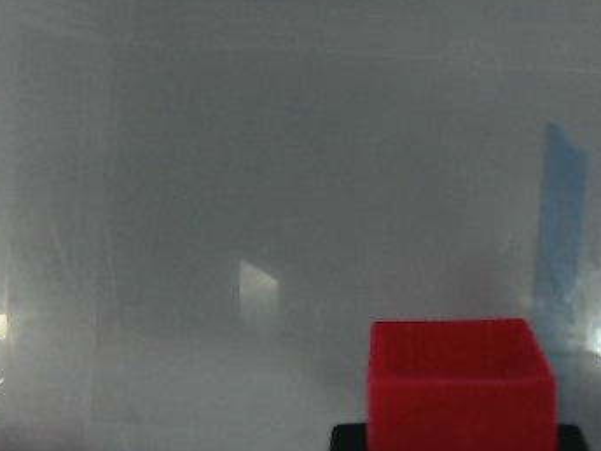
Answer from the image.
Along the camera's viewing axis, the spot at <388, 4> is 6.9 inches out.
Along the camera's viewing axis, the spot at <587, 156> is 6.9 inches out.
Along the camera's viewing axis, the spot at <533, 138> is 7.0 inches out.
